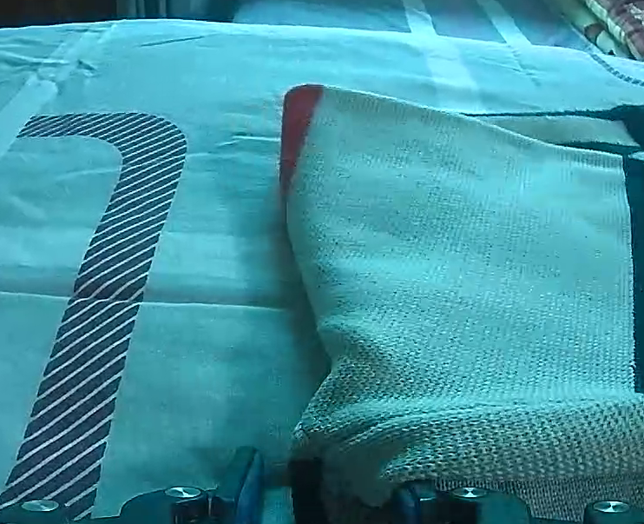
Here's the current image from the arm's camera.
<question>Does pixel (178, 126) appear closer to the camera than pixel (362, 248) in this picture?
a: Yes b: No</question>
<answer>b</answer>
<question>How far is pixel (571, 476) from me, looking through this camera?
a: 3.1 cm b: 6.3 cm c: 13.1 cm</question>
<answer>c</answer>
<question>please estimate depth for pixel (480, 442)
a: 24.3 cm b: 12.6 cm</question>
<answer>b</answer>
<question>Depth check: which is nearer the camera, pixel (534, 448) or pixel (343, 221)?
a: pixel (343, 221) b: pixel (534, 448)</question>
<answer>b</answer>
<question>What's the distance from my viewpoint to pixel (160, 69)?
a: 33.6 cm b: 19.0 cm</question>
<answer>a</answer>
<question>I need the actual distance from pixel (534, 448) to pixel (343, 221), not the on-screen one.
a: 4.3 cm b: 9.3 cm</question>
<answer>b</answer>
